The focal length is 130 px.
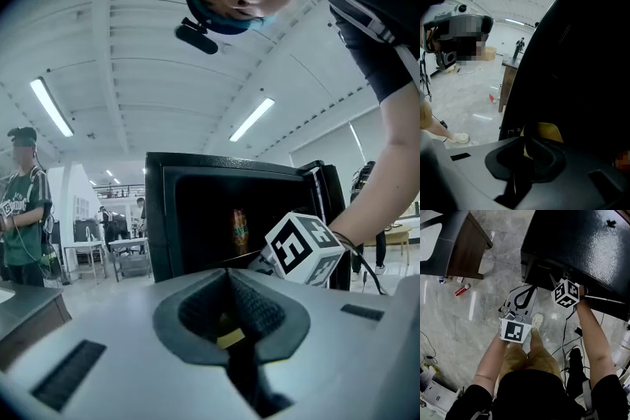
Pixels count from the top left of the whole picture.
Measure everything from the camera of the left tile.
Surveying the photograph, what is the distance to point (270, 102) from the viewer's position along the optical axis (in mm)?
1682

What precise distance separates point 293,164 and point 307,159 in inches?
21.74

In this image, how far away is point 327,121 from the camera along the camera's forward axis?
2127 millimetres

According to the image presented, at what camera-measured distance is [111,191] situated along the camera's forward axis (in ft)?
16.281

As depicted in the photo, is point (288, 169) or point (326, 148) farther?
point (326, 148)

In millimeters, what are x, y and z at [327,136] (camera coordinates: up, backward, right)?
(2092, -2395, 3263)

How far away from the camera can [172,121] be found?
8.316 feet

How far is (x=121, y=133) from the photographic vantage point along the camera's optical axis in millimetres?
2310

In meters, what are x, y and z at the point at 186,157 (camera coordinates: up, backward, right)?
(0.084, -0.198, -0.040)

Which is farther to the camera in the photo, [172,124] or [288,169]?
[172,124]

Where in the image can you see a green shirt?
(23, 207)

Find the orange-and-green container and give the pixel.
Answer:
(239,231)

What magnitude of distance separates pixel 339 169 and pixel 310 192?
12.868ft

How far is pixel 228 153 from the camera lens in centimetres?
451.6

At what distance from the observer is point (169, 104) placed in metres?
2.061

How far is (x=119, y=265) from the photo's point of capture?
9.556 ft

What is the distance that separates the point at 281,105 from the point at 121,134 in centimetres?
368.4

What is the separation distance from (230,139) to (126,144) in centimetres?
264.0

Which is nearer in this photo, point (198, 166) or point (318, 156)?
point (198, 166)
